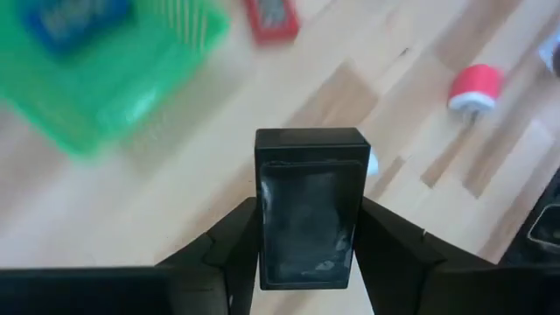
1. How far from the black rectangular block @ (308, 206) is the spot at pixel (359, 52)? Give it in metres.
0.214 m
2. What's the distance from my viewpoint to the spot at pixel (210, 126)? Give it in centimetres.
22.2 cm
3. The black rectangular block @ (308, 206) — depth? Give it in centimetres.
8.8 cm
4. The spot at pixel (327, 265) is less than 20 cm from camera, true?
Yes
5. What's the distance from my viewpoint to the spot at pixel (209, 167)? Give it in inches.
8.6 in
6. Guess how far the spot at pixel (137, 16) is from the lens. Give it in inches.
8.4 in
